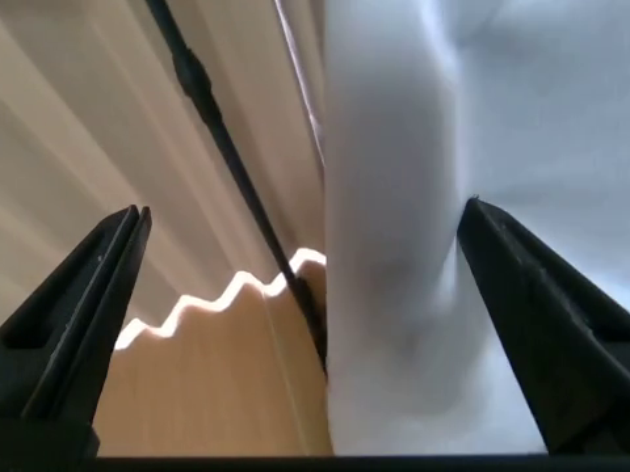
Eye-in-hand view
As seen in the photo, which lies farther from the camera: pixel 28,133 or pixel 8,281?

Pixel 8,281

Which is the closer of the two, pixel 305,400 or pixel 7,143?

Pixel 7,143

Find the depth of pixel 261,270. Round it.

49 in

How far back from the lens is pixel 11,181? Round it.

30 in

